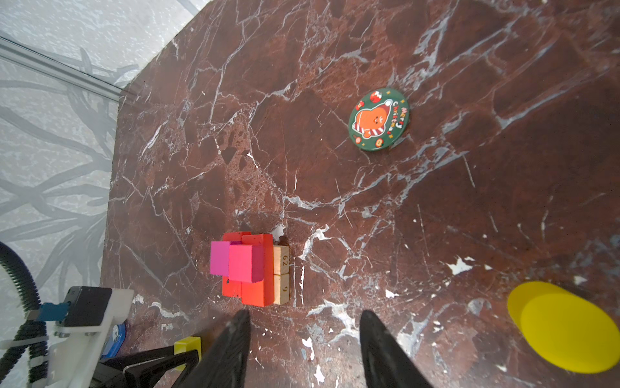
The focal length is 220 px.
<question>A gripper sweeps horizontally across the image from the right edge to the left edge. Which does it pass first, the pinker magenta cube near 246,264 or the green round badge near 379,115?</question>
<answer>The green round badge.</answer>
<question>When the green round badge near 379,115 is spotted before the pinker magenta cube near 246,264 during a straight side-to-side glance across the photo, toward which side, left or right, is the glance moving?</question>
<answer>Left.</answer>
